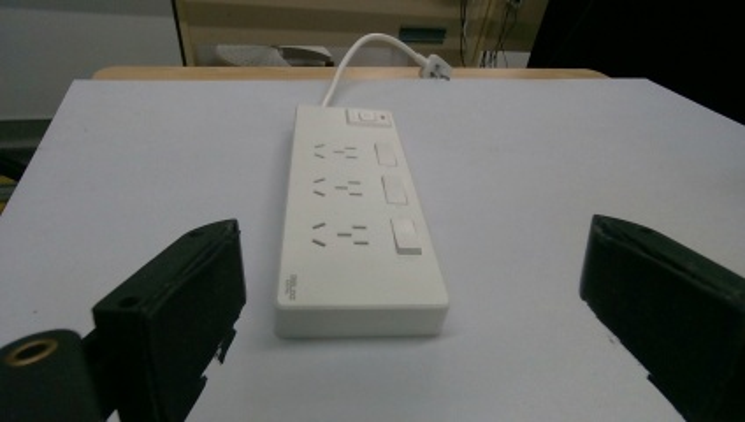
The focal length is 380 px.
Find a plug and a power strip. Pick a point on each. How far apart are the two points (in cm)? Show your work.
Plug: pixel (436, 69), depth ≈ 50.9 cm
Power strip: pixel (361, 287), depth ≈ 19.1 cm
Difference in the image plane ≈ 24.5 cm
Depth difference = 50.9 − 19.1 = 31.8 cm
Straight-line distance = √(difference in the image plane² + depth difference²) = √(24.5² + 31.8²) = 40.1 cm
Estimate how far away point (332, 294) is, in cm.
18.5
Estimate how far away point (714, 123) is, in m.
0.512
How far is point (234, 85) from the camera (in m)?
0.406
